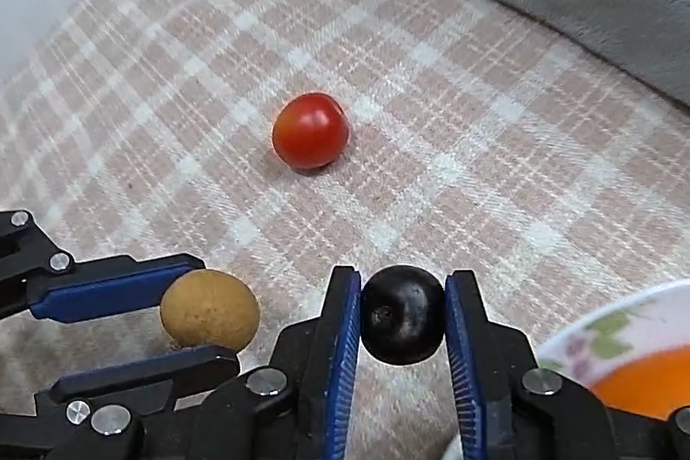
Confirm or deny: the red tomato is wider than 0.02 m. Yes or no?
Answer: Yes.
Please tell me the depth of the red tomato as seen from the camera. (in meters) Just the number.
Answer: 0.21
